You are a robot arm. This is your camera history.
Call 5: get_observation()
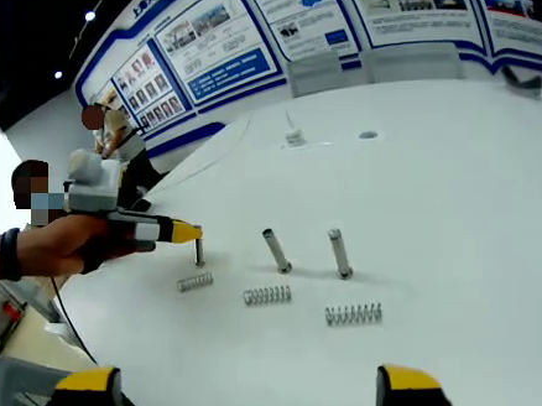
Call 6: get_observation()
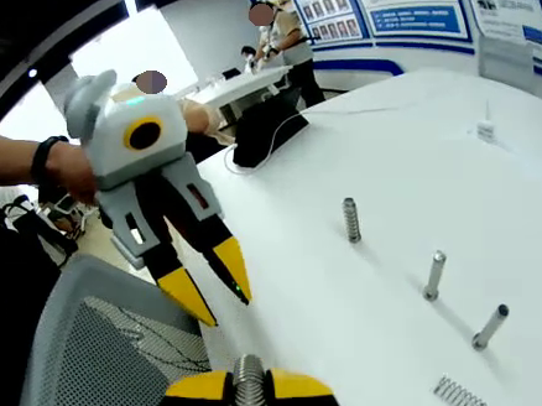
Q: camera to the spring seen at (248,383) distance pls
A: 9.0 cm.
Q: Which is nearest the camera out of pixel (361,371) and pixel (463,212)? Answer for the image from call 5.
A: Pixel (361,371).
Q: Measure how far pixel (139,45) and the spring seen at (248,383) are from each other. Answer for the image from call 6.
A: 457.0 cm.
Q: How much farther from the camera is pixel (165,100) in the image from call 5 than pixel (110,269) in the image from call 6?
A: 266.3 cm.
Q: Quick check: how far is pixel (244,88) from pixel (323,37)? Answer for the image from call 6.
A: 186.0 cm.
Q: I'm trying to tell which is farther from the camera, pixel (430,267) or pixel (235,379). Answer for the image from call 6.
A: Pixel (430,267).
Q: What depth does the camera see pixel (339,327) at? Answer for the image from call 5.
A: 21.1 cm.
